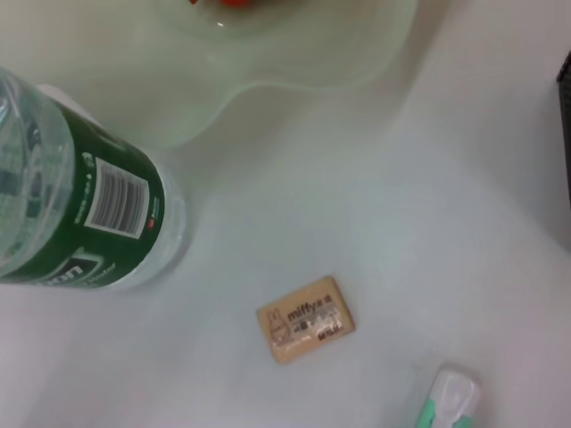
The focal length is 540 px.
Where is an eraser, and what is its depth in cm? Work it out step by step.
Position in the image: (306, 319)
Endpoints: (266, 339), (344, 300)
Size in the image = √((344 − 266)² + (339 − 300)²) = 87 px
Real size ≈ 3.2 cm
Distance = focal length × real size ÷ size in the image = 540 × 3.2 ÷ 87 = 19.9 cm
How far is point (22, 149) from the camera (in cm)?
13.4
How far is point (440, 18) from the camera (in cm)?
21.8
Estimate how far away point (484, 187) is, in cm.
20.2
